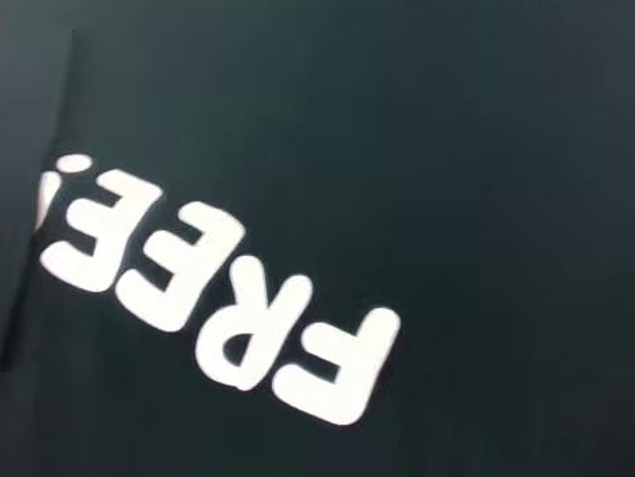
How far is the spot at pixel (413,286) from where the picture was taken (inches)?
roughly 12.0 inches

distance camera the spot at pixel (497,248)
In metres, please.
roughly 0.307 metres

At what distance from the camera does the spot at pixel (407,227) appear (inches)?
roughly 12.5 inches

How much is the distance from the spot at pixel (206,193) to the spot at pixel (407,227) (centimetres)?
roughly 8.7 centimetres

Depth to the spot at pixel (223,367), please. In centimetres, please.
roughly 30.2 centimetres

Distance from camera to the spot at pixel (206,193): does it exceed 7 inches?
yes

